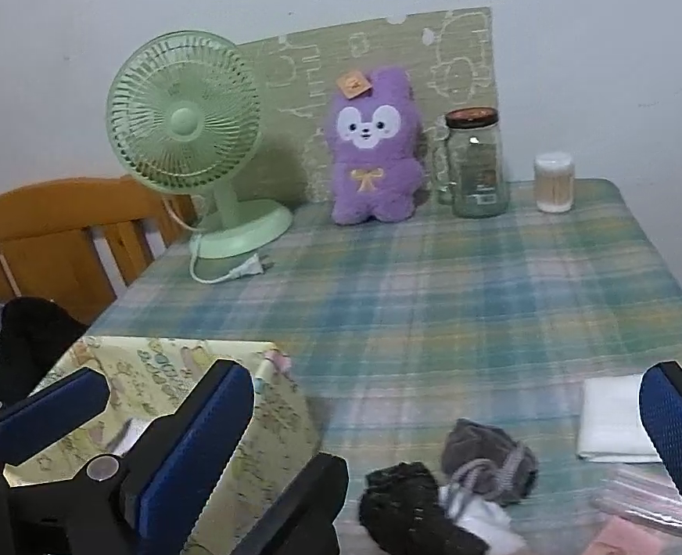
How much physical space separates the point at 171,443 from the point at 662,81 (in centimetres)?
78.6

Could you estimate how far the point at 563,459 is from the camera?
0.954 feet

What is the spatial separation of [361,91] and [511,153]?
9.96 inches

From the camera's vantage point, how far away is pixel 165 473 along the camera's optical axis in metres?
0.078

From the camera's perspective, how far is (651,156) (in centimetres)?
63.9

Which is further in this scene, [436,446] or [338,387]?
[338,387]

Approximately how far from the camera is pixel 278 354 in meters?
0.316

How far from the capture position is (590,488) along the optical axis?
0.865ft

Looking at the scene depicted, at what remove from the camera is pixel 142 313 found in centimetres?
61.0

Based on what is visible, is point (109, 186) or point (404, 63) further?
point (109, 186)

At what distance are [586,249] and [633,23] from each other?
1.228 ft

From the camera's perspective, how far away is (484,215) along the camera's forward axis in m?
0.640

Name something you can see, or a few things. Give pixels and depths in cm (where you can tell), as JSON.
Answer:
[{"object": "yellow cartoon-print box", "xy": [262, 435], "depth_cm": 27.9}, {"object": "folded white cloth", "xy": [618, 419], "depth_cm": 27.8}, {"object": "grey rolled sock", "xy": [489, 455], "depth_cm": 27.0}, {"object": "clear pouch", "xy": [645, 498]}]

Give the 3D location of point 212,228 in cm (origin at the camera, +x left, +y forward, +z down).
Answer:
(20.9, 75.6, -7.4)

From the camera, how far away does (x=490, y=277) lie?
1.667 ft

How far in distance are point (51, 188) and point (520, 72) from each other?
38.05 inches

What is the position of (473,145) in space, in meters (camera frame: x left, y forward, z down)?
(-0.172, 0.600, -0.174)

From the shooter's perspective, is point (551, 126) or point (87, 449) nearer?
point (87, 449)
